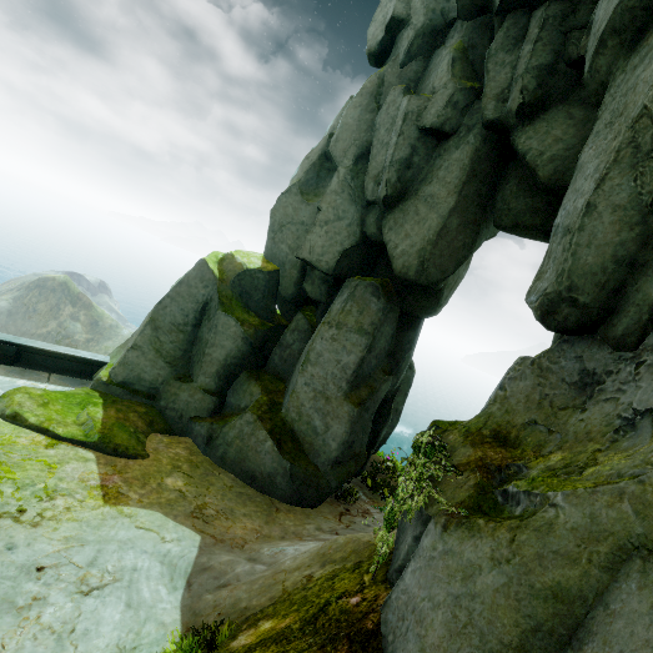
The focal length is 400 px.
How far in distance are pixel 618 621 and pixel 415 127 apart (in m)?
11.1

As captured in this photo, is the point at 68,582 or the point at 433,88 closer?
the point at 68,582

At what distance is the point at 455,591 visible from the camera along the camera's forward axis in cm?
414

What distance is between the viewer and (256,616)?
19.4 feet

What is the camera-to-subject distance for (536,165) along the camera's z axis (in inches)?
350

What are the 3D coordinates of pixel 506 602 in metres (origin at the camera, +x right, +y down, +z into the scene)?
(1.68, 2.58, 3.72)

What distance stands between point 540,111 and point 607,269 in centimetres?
500

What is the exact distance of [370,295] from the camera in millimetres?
12256

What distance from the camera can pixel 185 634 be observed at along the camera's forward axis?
233 inches

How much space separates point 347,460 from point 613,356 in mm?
7638

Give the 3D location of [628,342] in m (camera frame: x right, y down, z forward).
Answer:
(4.20, 0.23, 5.68)

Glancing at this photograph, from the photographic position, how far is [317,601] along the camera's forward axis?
5.51m

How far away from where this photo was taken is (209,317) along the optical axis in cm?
1371

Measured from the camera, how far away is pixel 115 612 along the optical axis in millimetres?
6048

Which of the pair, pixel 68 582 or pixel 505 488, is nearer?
pixel 505 488

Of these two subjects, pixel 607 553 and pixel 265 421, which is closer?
pixel 607 553

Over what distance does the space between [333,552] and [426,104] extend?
11.0 metres

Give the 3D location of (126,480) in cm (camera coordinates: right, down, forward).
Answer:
(-470, 361, 916)

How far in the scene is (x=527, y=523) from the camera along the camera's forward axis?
4.18 metres

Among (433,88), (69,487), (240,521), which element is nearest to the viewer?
(69,487)

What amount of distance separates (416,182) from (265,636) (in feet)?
35.3

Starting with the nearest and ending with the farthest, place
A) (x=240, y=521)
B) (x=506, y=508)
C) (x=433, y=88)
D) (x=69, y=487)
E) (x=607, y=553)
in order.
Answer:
(x=607, y=553) → (x=506, y=508) → (x=69, y=487) → (x=240, y=521) → (x=433, y=88)

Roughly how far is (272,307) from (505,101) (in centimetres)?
948
